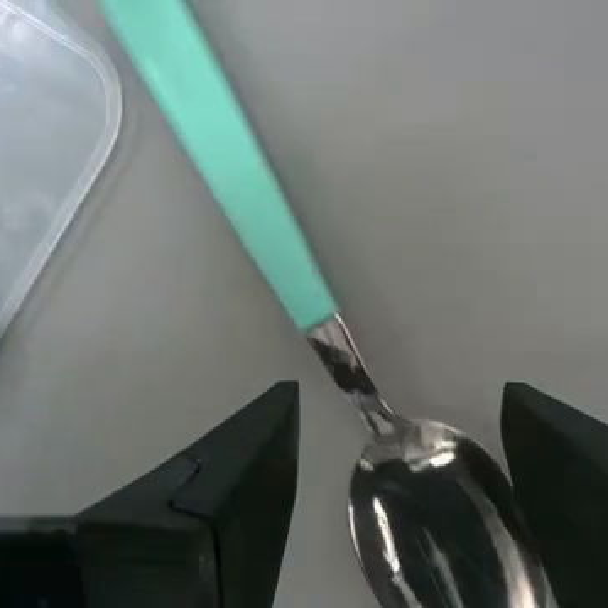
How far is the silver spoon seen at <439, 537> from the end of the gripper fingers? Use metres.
0.028 m
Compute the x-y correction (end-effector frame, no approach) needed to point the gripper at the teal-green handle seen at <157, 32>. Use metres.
left 0.056 m, up 0.073 m
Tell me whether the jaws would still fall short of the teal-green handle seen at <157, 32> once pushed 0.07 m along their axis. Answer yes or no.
no
